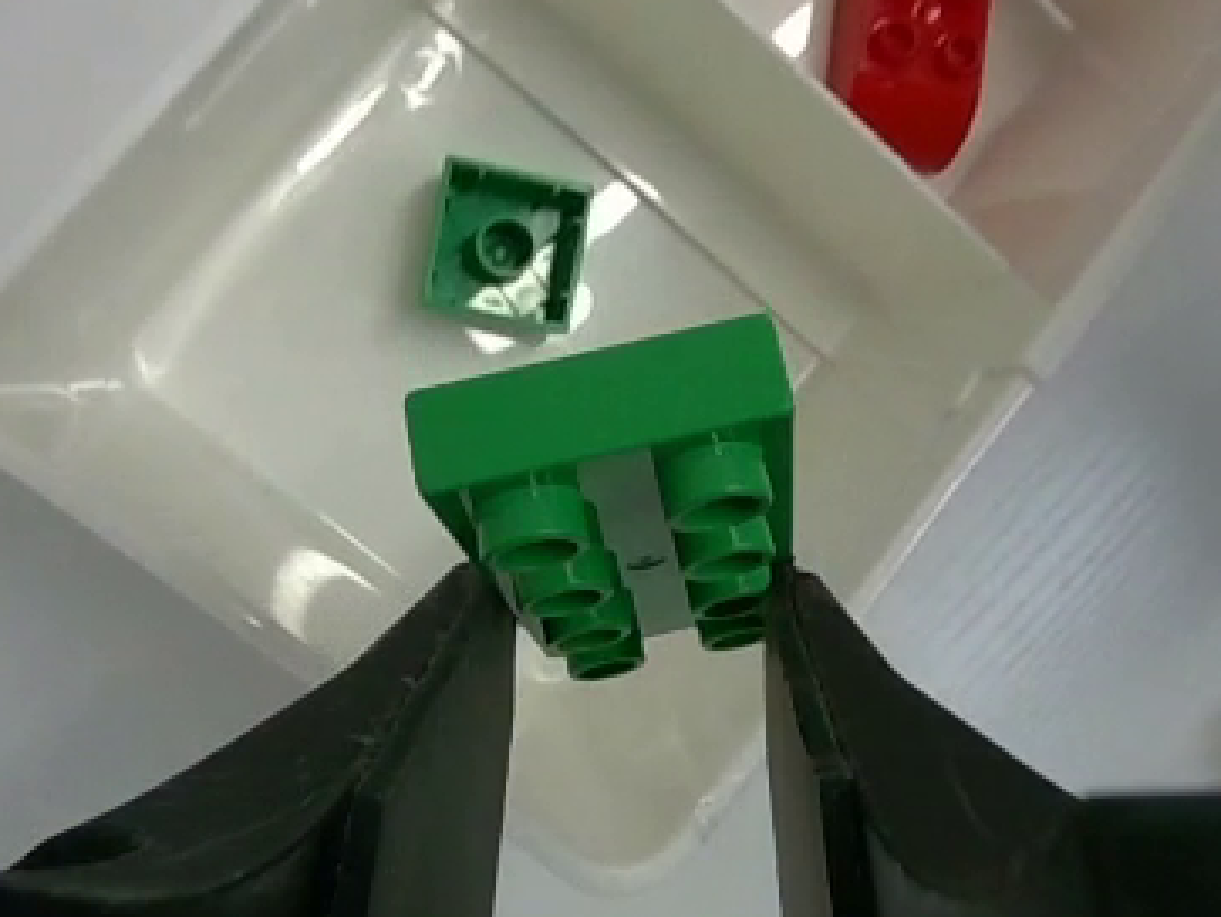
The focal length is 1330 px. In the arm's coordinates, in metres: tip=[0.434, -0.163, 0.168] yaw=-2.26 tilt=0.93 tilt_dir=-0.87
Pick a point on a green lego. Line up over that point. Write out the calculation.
Green lego: pixel (602, 480)
Where the gripper would land: (637, 593)
Gap right in the picture ≈ -0.010 m
Gap up in the picture ≈ 0.012 m
Picture right, in the arm's axes = (cos(yaw), sin(yaw)) = (cos(-2.26), sin(-2.26)) = (-0.636, -0.772)
Picture up, in the arm's axes = (-sin(yaw), cos(yaw)) = (0.772, -0.636)
Move = gap right × picture right + gap up × picture up = -0.010 × (-0.636, -0.772) + 0.012 × (0.772, -0.636) = (0.016, 0.000) m
New position = tip + move = (0.434, -0.163) + (0.016, 0.000) = (0.450, -0.163) m
Distance to move = √(0.016² + 0.000²) = 0.016 m
Lined up before moving (within 0.02 m)? 0.016 < 0.02, so yes
